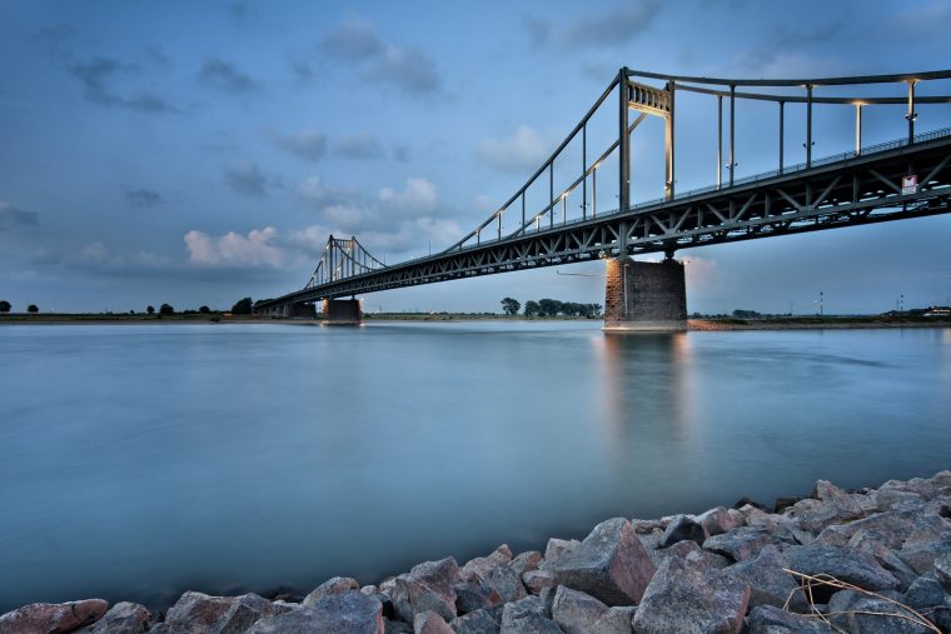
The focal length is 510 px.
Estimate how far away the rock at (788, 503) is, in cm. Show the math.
Endpoints: (773, 512), (798, 496)
Real span ≈ 28.2 cm
Span in pixels = sqrt((798 - 773)^2 + (512 - 496)^2) = 30 px
Depth = focal length * real span / span in pixels = 510 * 28.2 / 30 = 479.4 cm
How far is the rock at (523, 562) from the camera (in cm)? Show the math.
Endpoints: (511, 569), (541, 554)
Real span ≈ 22.7 cm
Span in pixels = sqrt((541 - 511)^2 + (569 - 554)^2) = 34 px
Depth = focal length * real span / span in pixels = 510 * 22.7 / 34 = 340.5 cm
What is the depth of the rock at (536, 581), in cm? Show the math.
Endpoints: (522, 580), (555, 580)
Real span ≈ 19.8 cm
Span in pixels = 555 - 522 = 33 px
Depth = focal length * real span / span in pixels = 510 * 19.8 / 33 = 306.0 cm
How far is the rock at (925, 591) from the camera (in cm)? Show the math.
Endpoints: (904, 593), (950, 593)
Real span ≈ 21.5 cm
Span in pixels = 950 - 904 = 46 px
Depth = focal length * real span / span in pixels = 510 * 21.5 / 46 = 238.4 cm
